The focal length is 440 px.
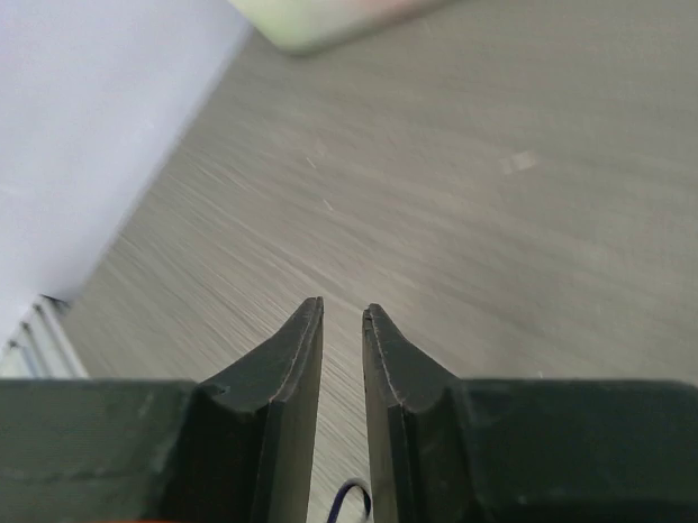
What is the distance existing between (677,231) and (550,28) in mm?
187

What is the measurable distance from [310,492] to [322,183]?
24.8cm

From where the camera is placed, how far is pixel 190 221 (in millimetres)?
480

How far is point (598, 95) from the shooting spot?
0.961 ft

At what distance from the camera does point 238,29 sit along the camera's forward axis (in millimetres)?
591

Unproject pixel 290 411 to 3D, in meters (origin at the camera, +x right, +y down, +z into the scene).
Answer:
(-0.009, 0.022, 0.066)

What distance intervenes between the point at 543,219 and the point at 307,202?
0.660ft

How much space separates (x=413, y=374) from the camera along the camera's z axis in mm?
85

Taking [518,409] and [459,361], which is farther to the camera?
[459,361]

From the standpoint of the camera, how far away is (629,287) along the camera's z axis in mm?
244

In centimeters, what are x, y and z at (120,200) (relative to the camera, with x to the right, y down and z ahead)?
(-31.7, -8.5, 60.7)

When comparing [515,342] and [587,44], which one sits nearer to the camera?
[515,342]

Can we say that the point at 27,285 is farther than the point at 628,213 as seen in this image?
Yes

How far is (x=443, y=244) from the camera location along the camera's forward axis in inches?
12.33

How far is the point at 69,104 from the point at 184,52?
0.162 m

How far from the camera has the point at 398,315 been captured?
1.021 feet

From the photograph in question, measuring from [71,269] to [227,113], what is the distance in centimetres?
31.5

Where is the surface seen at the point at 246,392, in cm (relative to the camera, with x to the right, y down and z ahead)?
(-1.7, 2.2, 7.4)

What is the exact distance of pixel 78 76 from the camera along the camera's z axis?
0.518 meters

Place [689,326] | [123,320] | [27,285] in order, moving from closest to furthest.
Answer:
[689,326]
[123,320]
[27,285]

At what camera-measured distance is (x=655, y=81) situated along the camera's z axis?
27.7 cm

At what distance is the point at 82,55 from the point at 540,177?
52.9 centimetres

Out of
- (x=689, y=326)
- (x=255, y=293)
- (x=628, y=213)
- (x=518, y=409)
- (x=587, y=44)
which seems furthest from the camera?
(x=255, y=293)
